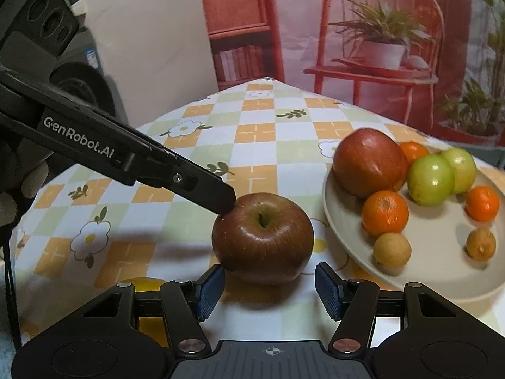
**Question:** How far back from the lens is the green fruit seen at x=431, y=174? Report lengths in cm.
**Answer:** 19 cm

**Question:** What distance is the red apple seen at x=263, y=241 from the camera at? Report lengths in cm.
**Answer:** 13 cm

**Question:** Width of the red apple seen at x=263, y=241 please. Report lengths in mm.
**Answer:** 56 mm

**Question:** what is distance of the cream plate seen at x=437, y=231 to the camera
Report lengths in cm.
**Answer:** 19 cm

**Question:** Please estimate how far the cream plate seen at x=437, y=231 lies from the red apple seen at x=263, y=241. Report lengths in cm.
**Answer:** 16 cm

